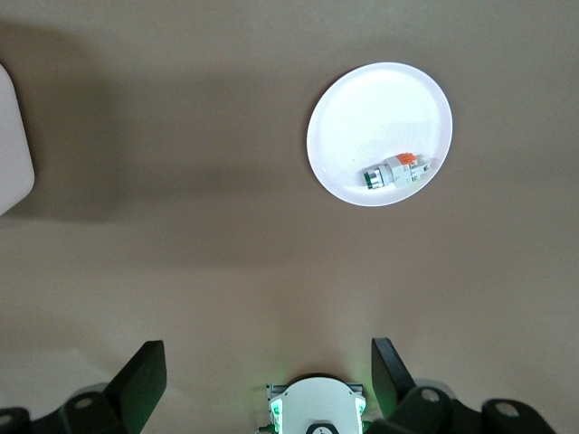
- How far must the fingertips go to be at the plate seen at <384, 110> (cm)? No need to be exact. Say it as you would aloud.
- Thirty-six centimetres
